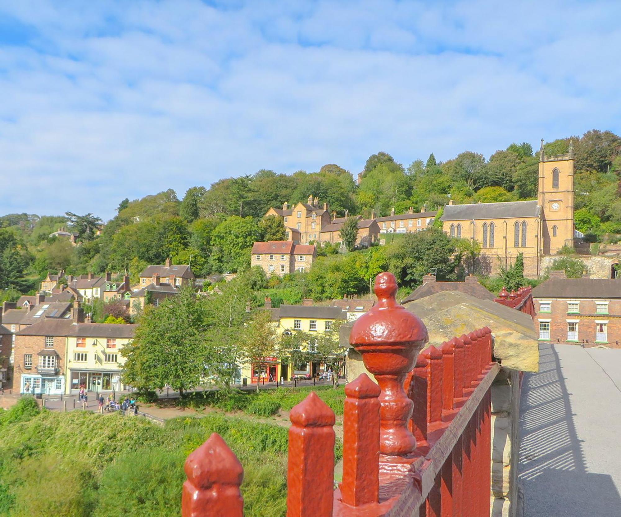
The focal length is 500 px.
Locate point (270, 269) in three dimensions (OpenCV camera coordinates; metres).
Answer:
(-5.87, 1.68, 73.25)

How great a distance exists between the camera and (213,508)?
892mm

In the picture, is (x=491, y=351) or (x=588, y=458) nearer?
(x=491, y=351)

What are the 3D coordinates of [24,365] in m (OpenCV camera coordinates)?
(-26.65, 9.93, 46.78)

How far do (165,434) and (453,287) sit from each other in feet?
81.3

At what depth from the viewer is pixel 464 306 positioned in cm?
621

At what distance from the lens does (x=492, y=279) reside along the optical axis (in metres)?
61.0

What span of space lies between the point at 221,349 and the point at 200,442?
1334cm

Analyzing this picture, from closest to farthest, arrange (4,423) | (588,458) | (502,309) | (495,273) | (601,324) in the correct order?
(502,309) → (588,458) → (4,423) → (601,324) → (495,273)

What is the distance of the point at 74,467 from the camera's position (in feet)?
66.6

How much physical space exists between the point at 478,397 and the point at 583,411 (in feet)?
44.7

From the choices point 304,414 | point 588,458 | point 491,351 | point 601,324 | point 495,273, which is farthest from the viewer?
point 495,273

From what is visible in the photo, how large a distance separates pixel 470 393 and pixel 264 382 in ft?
142

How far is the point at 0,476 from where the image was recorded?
22.3m

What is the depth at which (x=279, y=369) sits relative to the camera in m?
45.2

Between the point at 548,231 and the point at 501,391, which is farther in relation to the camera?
the point at 548,231

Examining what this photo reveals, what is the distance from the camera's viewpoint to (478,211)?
217 ft

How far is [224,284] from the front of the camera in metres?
46.5

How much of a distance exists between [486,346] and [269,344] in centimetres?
3497

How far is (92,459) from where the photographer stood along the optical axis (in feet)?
72.7

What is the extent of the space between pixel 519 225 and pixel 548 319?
24.5m

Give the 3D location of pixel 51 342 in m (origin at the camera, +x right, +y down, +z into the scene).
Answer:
(-24.10, 7.77, 46.66)

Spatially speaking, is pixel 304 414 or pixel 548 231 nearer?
pixel 304 414
